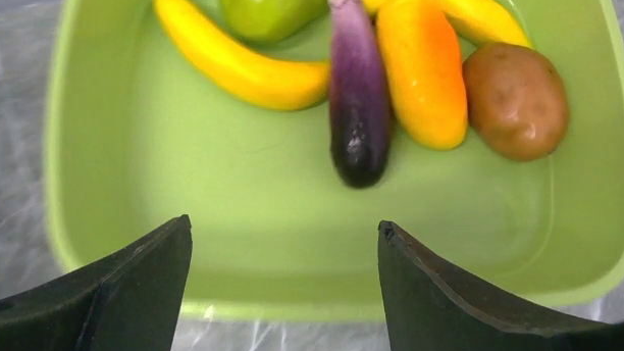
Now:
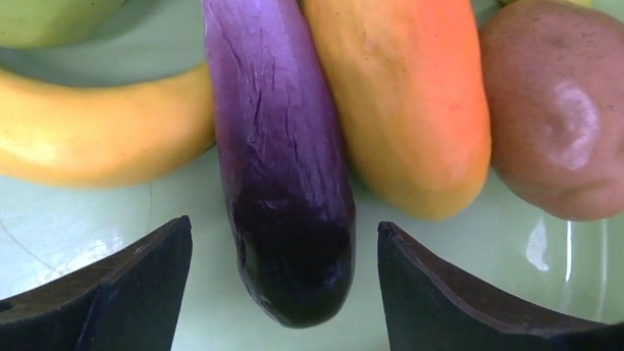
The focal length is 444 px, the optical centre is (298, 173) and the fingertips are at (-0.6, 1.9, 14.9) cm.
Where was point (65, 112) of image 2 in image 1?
[268, 64]
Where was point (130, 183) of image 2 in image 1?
[290, 102]
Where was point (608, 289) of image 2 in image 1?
[554, 217]
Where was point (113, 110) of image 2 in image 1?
[288, 68]
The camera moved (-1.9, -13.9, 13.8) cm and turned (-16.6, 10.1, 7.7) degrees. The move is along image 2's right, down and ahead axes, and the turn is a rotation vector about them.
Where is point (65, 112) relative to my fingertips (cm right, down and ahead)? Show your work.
Match in image 1: (268, 64)
Lens distortion: small
Corrected for the turn = (268, 64) rotated by (16.6, -10.1, -7.7) degrees = (152, -82)
Disparity in y = -82 − 112 = -194 px
Pixels from centre = -82 − 173 = -255 px
Depth = (focal length × move down − pixels from centre × move ahead) ÷ disparity = (444 × (-13.9) − (-255) × 13.8) ÷ (-194) = (-6171.6 − (-3519)) ÷ (-194) = -2652.6 ÷ (-194) = 13.7 cm
Right of the camera = (x − centre x) × depth ÷ focal length = (65 − 298) × 13.7 ÷ 444 = -7.2 cm
Down from the camera = (y − centre y) × depth ÷ focal length = (112 − 173) × 13.7 ÷ 444 = -1.9 cm
Offset = (right, down, depth) − fingertips = (-7.2, -1.9, 13.7) − (-0.6, 1.9, 14.9) = (-6.6, -3.8, -1.2) cm
If I closed now, would that point be between the fingertips? no
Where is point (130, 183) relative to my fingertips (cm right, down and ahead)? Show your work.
Match in image 1: (290, 102)
Lens distortion: small
Corrected for the turn = (290, 102) rotated by (16.6, -10.1, -7.7) degrees = (186, -36)
Disparity in y = -36 − 183 = -219 px
Pixels from centre = -36 − 173 = -209 px
Depth = (focal length × move down − pixels from centre × move ahead) ÷ disparity = (444 × (-13.9) − (-209) × 13.8) ÷ (-219) = (-6171.6 − (-2884.2)) ÷ (-219) = -3287.4 ÷ (-219) = 15.0 cm
Right of the camera = (x − centre x) × depth ÷ focal length = (130 − 298) × 15.0 ÷ 444 = -5.7 cm
Down from the camera = (y − centre y) × depth ÷ focal length = (183 − 173) × 15.0 ÷ 444 = 0.3 cm
Offset = (right, down, depth) − fingertips = (-5.7, 0.3, 15.0) − (-0.6, 1.9, 14.9) = (-5.1, -1.6, 0.1) cm
If I closed now, would that point be between the fingertips? no
